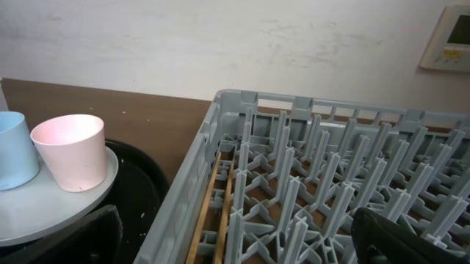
Dragging the light-blue cup at x=18, y=160 to the left in the image: toward the centre or away from the centre?
1. toward the centre
2. away from the centre
2.
Gripper yanks the pink cup at x=67, y=136 sideways, camera view: which way does it go, left or right?
1. right
2. left
1.
Between the pink cup at x=67, y=136 and the image centre, which has the larger pixel x-coordinate, the centre or the object?
1. the object
2. the centre
2.
